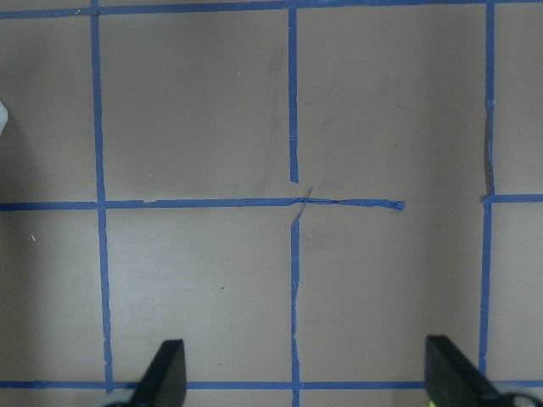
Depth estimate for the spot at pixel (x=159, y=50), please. 18.9 inches
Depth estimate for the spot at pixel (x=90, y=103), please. 19.1 inches
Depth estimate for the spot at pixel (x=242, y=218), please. 19.4 inches
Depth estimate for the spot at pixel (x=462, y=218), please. 19.2 inches
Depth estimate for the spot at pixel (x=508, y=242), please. 19.2 inches
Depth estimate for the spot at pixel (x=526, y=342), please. 19.6 inches
